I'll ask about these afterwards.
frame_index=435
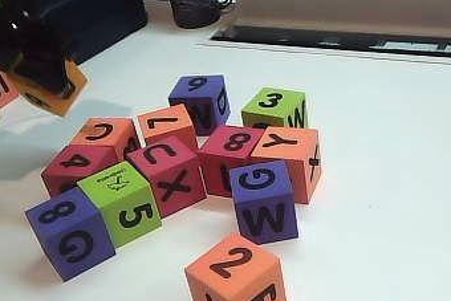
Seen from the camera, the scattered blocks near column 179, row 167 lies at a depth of 553mm.
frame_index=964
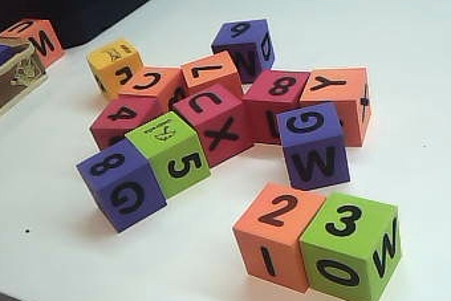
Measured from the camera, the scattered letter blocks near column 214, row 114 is 540mm away.
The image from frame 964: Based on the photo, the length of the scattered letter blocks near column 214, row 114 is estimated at 69mm.
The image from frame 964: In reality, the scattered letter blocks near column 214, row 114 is 49mm wide.
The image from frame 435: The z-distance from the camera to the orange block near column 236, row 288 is 415mm.
